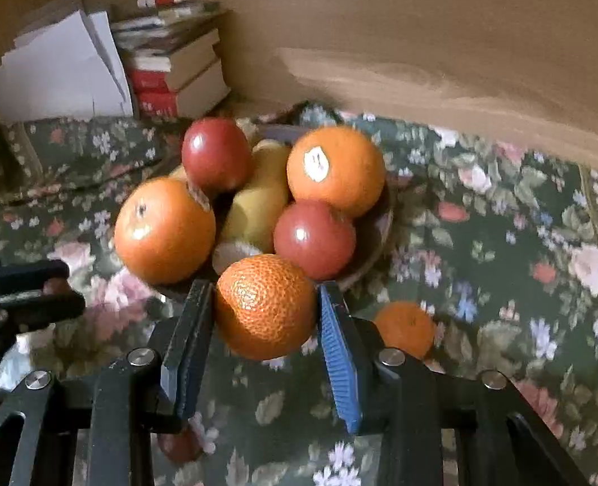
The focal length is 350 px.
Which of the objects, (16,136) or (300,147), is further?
(16,136)

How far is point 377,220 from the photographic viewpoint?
0.229 m

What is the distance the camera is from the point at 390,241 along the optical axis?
0.233 m

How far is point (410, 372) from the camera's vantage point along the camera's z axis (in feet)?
0.242

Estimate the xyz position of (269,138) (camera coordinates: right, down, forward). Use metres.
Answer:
(-0.026, -0.095, 0.304)

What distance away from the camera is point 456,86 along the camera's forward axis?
0.304 meters

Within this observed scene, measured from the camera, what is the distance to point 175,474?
0.137 meters

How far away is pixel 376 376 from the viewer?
76 millimetres

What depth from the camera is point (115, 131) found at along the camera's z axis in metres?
0.314

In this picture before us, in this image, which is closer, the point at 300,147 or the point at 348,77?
the point at 300,147

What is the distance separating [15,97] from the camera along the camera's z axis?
0.315 meters

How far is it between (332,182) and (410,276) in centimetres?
7.8

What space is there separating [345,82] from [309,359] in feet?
0.975

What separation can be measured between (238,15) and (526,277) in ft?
1.279

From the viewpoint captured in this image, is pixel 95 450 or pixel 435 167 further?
pixel 435 167

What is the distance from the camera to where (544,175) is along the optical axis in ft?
0.913

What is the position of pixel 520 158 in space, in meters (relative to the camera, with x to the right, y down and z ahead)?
(0.226, -0.078, 0.291)

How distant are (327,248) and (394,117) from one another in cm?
24.1

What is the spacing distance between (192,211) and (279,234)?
5.0cm

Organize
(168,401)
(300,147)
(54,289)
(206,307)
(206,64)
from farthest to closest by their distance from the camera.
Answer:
1. (206,64)
2. (300,147)
3. (54,289)
4. (206,307)
5. (168,401)

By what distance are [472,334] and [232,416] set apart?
144 millimetres

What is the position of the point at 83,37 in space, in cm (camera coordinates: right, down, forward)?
(-23.1, -22.0, 27.4)

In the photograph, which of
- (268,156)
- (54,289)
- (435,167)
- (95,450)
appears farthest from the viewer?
(435,167)
